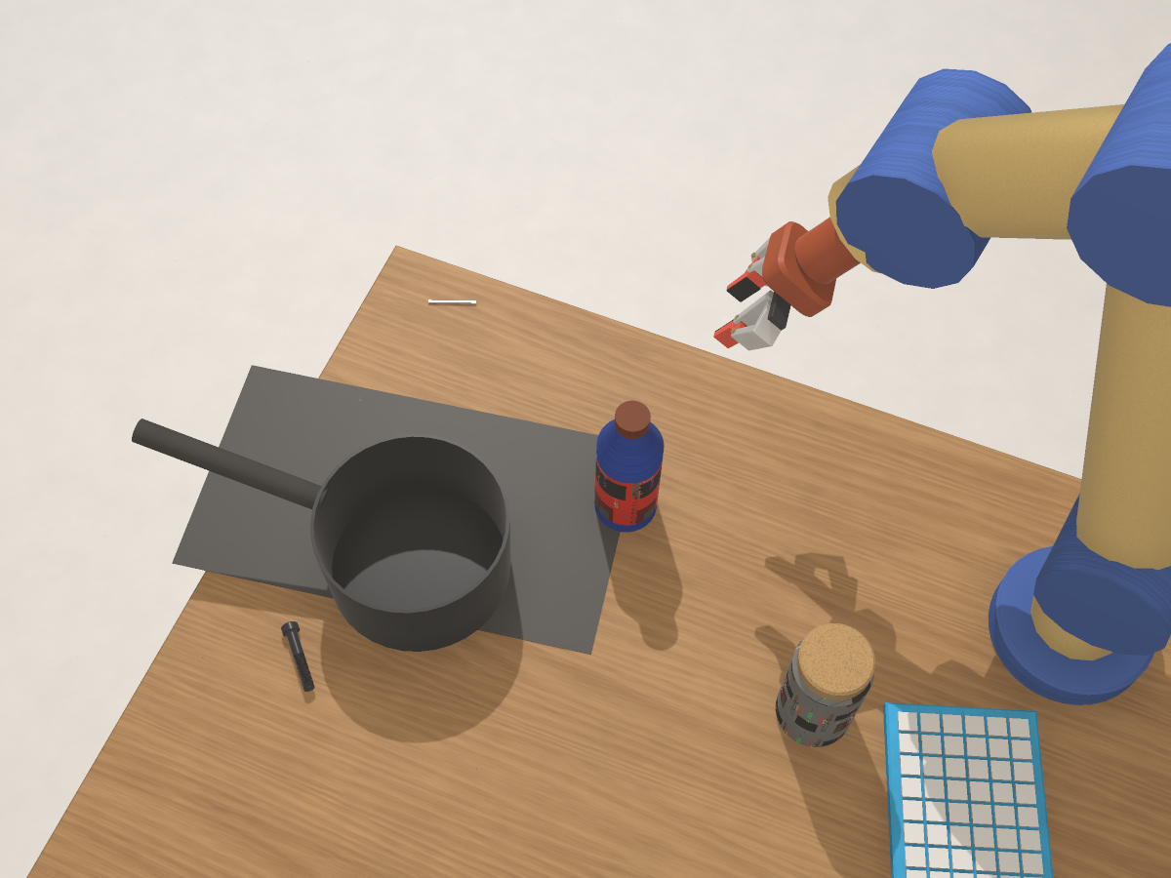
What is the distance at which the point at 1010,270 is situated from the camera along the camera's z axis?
7.640 ft

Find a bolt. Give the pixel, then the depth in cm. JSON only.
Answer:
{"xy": [298, 654], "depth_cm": 125.5}

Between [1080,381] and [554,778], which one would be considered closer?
[554,778]

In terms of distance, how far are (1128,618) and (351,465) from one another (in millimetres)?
653

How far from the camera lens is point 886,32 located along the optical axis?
8.475 feet

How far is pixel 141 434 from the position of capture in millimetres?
1234

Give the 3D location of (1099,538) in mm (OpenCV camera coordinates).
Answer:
(386, 74, 1081)

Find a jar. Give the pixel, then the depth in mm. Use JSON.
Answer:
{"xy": [825, 685], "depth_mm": 1121}

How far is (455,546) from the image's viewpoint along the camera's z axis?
1316 millimetres

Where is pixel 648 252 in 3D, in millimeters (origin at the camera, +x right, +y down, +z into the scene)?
(102, -304, 2338)

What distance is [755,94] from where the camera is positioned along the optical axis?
2508 millimetres

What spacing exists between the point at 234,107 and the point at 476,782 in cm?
161.3

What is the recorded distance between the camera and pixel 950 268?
101.6cm

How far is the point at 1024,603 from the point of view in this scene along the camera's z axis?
4.141 ft

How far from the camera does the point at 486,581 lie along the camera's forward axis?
1.210m

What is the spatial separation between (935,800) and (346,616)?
52.5cm

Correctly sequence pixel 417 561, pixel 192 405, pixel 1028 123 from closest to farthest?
pixel 1028 123 < pixel 417 561 < pixel 192 405

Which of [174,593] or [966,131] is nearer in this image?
[966,131]

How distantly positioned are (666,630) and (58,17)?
6.201 ft
